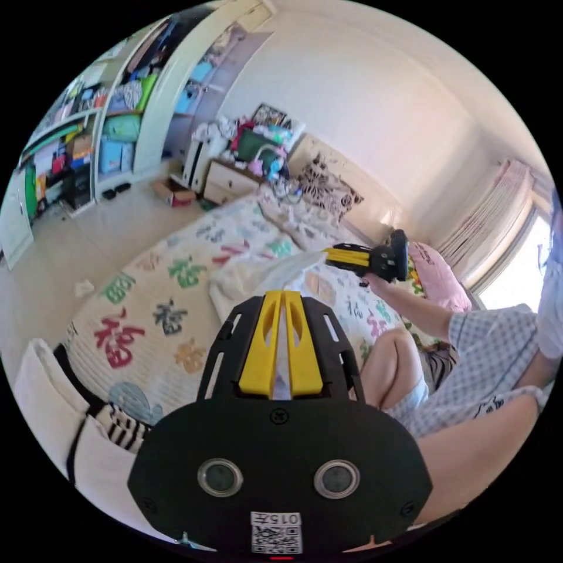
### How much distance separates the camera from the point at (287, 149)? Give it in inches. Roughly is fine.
around 57 inches

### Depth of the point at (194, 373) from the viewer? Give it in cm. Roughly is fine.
around 30 centimetres

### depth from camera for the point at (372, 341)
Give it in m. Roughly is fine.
around 0.67 metres

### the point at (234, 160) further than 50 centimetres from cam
yes

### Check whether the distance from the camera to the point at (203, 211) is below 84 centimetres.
no

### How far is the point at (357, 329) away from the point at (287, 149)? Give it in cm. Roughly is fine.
around 187 centimetres

